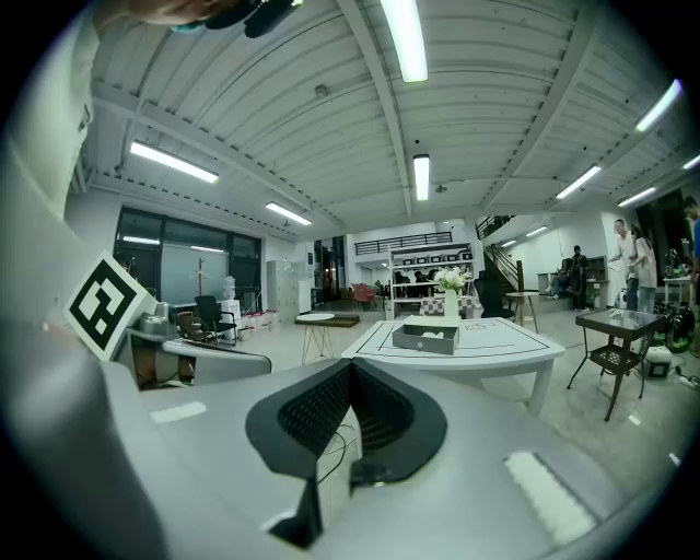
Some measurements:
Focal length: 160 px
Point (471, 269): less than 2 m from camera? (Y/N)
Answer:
N
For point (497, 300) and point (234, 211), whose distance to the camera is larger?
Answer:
Point (234, 211)
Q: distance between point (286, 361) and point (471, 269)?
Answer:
4.06 m
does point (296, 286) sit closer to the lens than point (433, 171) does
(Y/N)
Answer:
N
